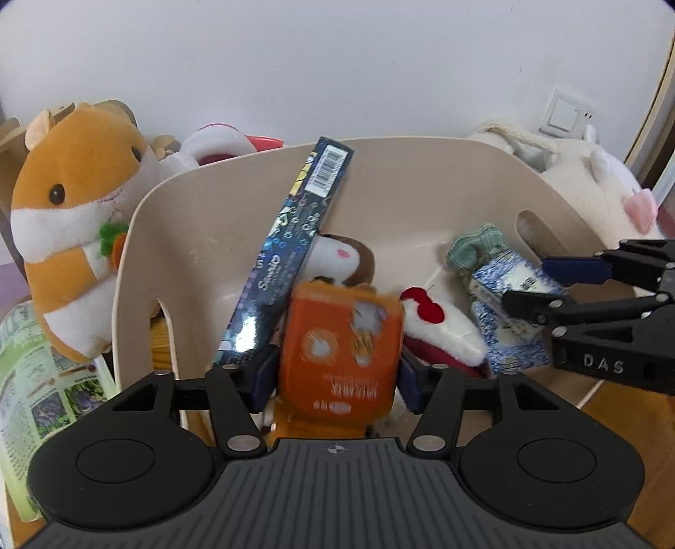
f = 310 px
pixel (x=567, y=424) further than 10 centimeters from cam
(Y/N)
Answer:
N
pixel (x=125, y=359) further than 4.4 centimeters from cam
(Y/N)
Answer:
Y
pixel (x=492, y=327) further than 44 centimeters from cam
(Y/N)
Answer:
N
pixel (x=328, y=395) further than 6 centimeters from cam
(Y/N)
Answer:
Y
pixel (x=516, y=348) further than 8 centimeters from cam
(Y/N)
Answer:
Y
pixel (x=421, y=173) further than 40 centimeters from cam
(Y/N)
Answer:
N
